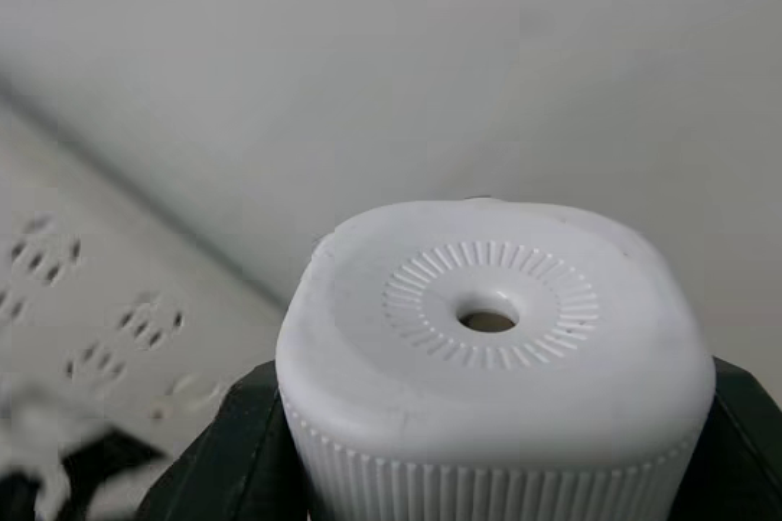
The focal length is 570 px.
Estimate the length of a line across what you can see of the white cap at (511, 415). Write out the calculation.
Real size ≈ 4.9 cm
Opposite edges: (283, 395), (699, 432)
Apparent size = √((699 - 283)² + (432 - 395)²) = 418 px
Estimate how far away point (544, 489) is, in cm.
6.1
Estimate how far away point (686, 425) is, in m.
0.063
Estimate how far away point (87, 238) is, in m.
0.206
